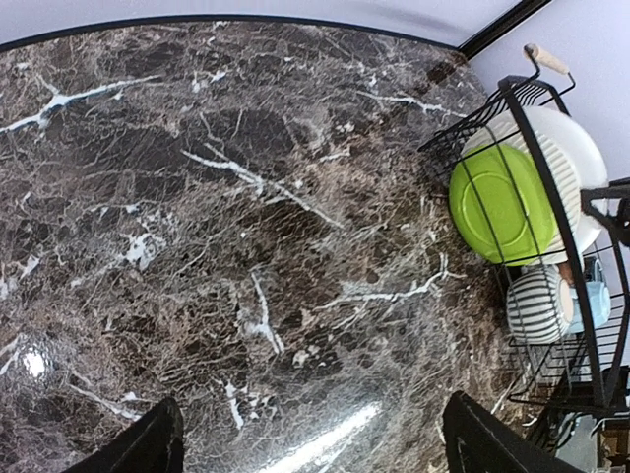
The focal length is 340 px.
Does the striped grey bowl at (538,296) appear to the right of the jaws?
Yes
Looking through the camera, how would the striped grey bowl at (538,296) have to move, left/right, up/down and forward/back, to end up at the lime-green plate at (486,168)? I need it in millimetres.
76 mm left, 149 mm up, 3 mm forward
